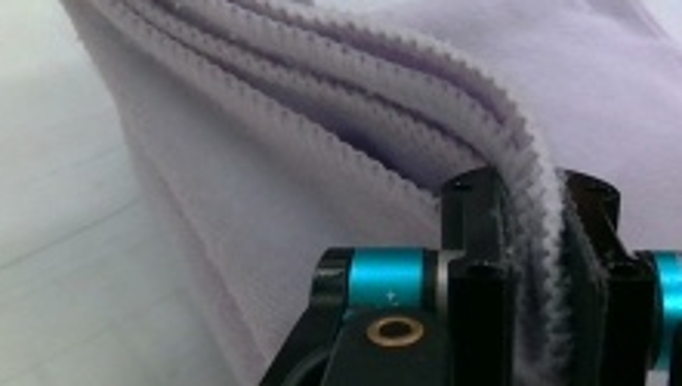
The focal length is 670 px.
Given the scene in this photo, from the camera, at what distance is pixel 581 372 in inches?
3.18

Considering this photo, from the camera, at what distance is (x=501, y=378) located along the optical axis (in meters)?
0.078

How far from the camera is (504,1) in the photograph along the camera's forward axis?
0.322 meters

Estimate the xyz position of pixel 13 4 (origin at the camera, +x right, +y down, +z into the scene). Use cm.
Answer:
(-12.1, -7.1, 27.8)

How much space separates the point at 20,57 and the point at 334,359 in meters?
0.233

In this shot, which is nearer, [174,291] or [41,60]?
[174,291]

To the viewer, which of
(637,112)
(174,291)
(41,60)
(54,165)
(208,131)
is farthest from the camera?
(637,112)

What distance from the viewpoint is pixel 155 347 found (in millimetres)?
193

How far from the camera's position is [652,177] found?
265 millimetres

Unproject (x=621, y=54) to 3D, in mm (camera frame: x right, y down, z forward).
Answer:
(139, -69, 314)

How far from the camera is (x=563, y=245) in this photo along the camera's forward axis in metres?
0.087

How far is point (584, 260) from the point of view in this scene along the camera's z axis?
0.080m

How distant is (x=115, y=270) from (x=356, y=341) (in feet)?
0.505

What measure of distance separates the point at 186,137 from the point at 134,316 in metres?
0.083

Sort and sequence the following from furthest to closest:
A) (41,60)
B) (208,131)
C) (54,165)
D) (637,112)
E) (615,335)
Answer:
(637,112) > (41,60) > (54,165) > (208,131) > (615,335)

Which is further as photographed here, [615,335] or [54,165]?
[54,165]

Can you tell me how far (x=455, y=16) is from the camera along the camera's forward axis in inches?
12.32

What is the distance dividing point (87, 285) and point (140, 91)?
88mm

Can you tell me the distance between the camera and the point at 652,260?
3.09 inches

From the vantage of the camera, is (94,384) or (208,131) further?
(94,384)

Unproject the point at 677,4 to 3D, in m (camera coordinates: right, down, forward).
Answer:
(0.204, -0.115, 0.378)

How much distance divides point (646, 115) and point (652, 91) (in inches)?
0.78
